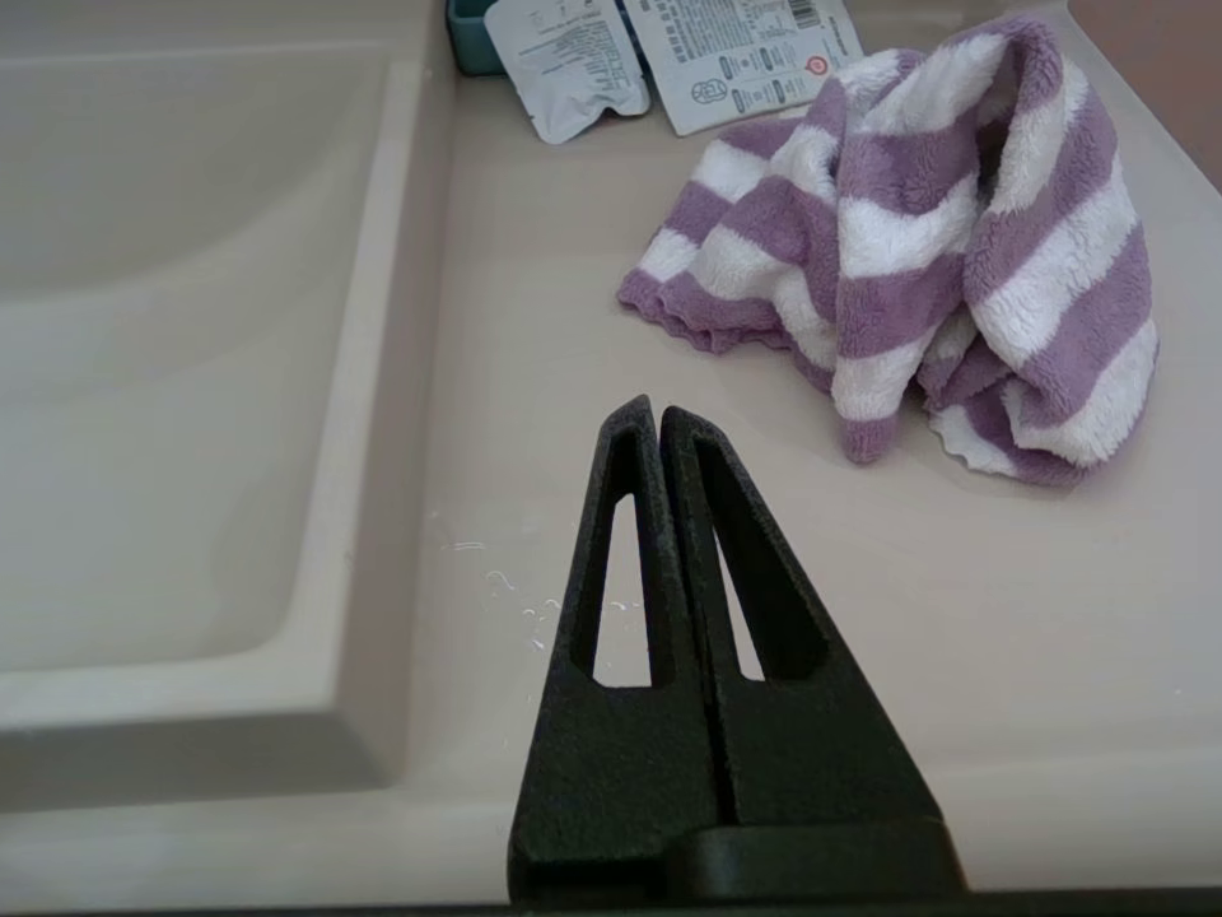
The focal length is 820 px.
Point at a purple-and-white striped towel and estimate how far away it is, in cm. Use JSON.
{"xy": [920, 256], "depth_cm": 26.5}
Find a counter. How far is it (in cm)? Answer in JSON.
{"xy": [1060, 611], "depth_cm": 26.5}
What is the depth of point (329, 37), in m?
0.384
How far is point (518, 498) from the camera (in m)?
0.302
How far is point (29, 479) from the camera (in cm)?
37.4
